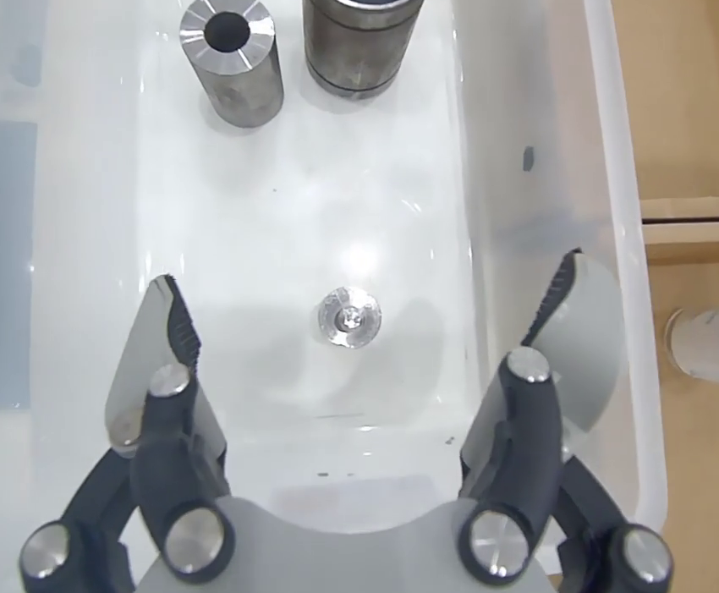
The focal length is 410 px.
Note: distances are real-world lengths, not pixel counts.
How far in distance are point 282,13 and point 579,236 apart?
189 millimetres

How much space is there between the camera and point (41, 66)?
0.430 ft

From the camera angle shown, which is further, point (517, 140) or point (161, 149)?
point (161, 149)

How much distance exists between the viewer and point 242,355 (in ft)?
0.660

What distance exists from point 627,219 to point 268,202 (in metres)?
0.156

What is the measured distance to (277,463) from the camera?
0.202m

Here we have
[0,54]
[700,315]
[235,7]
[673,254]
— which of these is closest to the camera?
[0,54]

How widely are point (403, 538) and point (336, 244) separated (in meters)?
0.159

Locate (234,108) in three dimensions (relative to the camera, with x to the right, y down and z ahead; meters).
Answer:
(-0.059, -0.086, 0.179)

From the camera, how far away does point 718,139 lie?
220 mm

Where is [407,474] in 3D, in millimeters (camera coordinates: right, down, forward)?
(23, 89, 208)

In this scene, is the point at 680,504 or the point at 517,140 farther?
the point at 680,504

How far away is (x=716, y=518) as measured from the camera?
22.1cm

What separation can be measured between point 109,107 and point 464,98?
18.1 cm

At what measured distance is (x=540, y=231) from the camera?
0.509ft

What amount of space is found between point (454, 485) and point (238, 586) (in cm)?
17.6

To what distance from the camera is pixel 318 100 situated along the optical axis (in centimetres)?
20.4

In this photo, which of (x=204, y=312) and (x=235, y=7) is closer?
(x=235, y=7)

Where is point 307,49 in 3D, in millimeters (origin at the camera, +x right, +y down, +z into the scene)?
(-26, -119, 184)

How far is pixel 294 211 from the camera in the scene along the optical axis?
0.203 m

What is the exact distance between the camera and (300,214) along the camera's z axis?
0.669 feet

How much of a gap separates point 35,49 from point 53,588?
157 mm

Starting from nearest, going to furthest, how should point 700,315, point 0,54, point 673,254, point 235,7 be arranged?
point 0,54 → point 235,7 → point 673,254 → point 700,315
